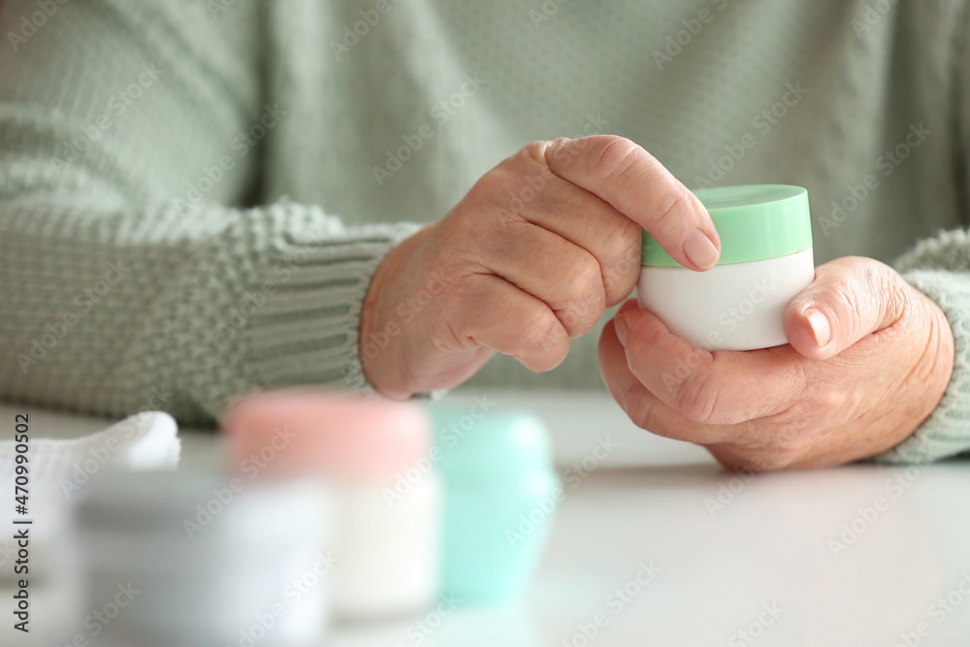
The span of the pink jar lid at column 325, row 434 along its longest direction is 57 mm.
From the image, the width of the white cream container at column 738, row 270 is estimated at 61 mm.
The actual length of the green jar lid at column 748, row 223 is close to 59 mm.
